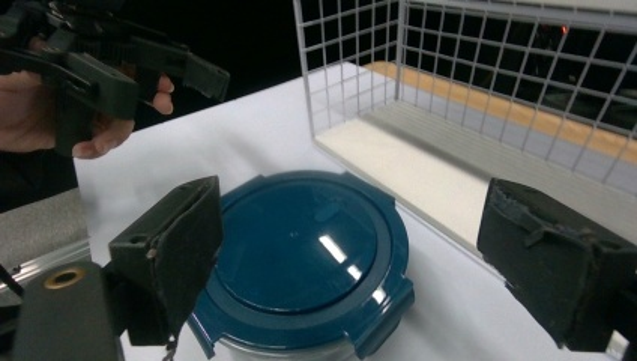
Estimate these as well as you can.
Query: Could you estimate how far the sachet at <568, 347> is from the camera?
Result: not in this picture
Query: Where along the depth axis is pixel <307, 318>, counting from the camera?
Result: 0.172 m
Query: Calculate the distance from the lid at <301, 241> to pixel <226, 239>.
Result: 0.052 m
